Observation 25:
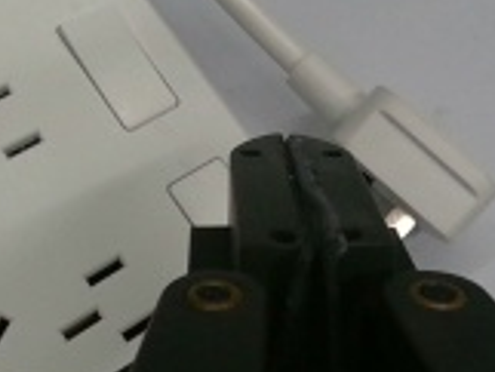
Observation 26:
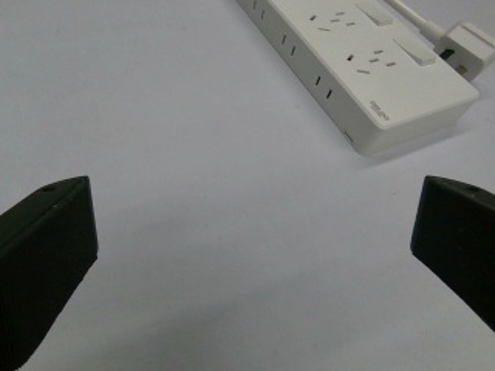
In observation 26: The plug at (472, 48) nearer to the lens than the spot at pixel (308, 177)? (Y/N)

N

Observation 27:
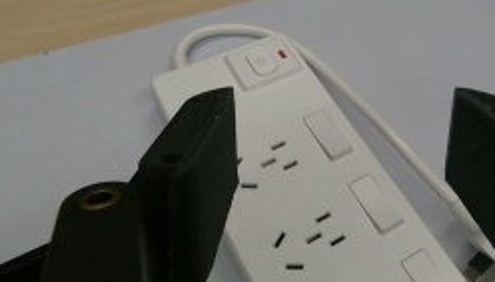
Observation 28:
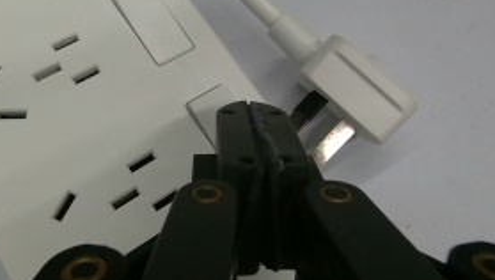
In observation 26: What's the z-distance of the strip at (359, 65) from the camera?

8.4 inches

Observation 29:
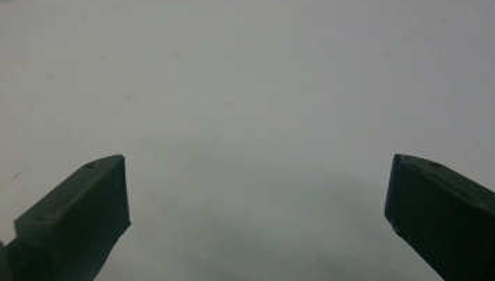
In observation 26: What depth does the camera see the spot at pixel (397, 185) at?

7.8 inches

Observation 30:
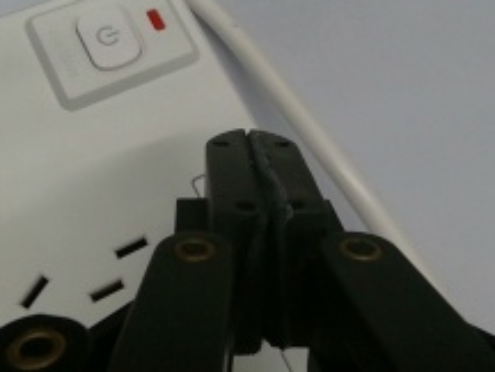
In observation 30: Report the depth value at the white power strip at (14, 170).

4.5 inches

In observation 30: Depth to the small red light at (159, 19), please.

5.2 inches

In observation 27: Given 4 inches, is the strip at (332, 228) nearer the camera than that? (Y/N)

N

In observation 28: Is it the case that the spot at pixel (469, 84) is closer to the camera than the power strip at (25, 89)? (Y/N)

N

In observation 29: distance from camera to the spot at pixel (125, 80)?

7.2 inches

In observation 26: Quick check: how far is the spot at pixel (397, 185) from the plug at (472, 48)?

4.6 inches

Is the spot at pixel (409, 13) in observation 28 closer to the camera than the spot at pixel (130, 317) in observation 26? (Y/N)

N

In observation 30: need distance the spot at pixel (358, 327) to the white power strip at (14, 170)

3.5 inches

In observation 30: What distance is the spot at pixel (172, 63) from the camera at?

5.1 inches

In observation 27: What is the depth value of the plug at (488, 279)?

7.6 inches

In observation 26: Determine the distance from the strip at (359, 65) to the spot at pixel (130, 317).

7.5 inches

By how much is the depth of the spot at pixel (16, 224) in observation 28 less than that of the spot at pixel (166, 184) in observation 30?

1.0 inches

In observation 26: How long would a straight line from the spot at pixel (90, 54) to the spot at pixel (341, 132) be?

6.7 inches

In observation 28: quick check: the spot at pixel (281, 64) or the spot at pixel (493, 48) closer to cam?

the spot at pixel (281, 64)

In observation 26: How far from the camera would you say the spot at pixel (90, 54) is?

8.5 inches

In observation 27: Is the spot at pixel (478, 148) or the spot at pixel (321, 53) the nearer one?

the spot at pixel (478, 148)

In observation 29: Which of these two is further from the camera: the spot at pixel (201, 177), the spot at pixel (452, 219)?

the spot at pixel (201, 177)

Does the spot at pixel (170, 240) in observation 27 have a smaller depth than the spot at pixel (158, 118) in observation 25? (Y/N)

Y

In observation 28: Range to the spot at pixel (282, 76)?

6.0 inches

